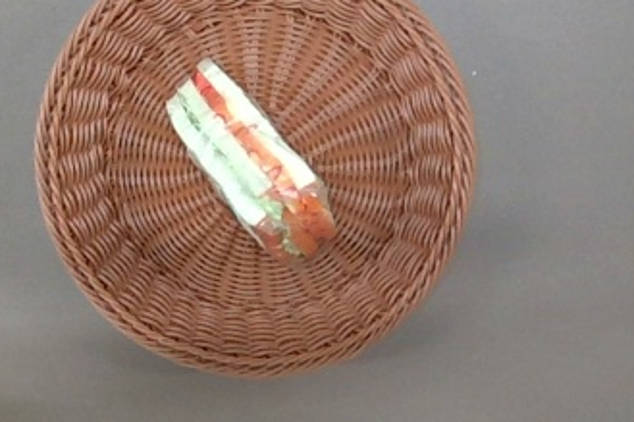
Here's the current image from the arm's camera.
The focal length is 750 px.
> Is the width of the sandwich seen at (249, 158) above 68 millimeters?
no
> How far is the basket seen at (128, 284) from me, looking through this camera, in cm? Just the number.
53.4
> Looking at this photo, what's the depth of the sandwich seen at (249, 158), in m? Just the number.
0.445
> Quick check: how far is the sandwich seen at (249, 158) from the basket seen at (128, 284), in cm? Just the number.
15.1
